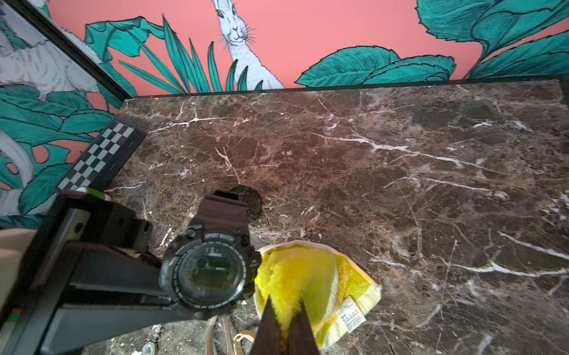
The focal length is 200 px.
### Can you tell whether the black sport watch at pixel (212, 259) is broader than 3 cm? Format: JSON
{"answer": true}

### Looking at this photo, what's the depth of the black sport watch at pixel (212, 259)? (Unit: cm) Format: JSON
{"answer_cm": 10.8}

